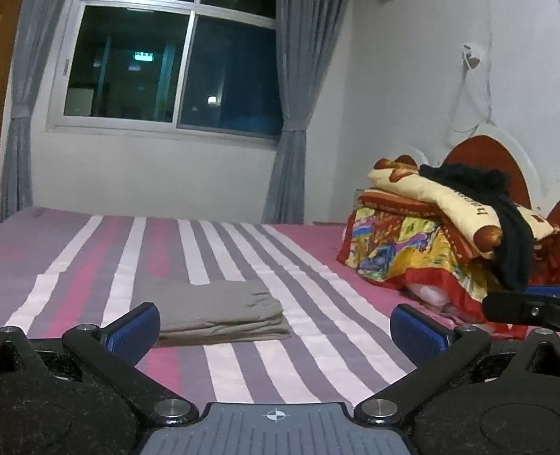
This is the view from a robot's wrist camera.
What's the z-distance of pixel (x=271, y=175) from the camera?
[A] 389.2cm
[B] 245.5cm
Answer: [B]
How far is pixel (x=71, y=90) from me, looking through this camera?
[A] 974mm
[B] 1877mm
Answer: [B]
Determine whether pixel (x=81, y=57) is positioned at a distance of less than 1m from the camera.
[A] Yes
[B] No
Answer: [B]
